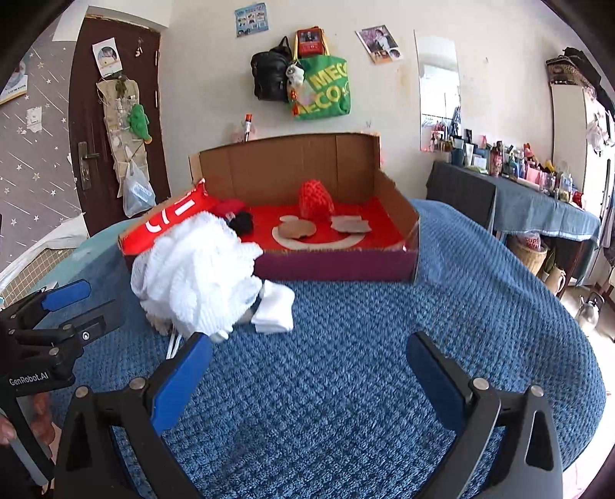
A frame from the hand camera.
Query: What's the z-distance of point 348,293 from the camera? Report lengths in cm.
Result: 21.7 cm
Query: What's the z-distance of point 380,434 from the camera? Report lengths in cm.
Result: 10.2 cm
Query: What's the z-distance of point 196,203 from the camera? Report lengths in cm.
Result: 41.6 cm
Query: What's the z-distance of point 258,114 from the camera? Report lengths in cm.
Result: 119.1 cm
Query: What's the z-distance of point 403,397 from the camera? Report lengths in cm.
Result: 12.2 cm
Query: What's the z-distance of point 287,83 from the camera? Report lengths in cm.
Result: 95.8 cm
